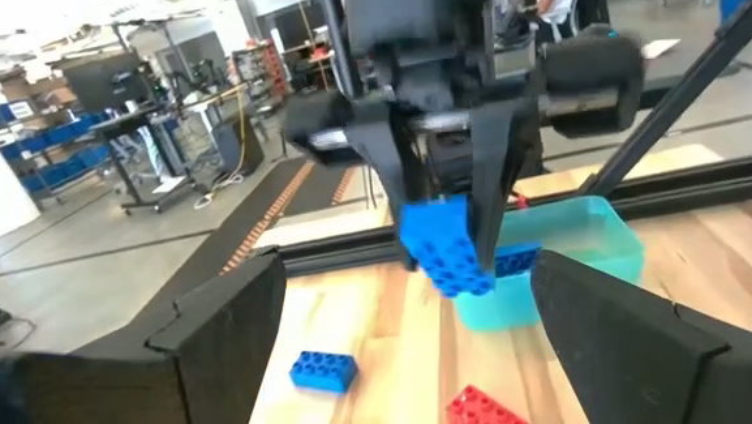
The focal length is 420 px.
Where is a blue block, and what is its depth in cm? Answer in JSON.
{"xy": [321, 371], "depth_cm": 42.3}
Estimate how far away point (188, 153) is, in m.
4.402
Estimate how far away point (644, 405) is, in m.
0.069
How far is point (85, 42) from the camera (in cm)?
446.0
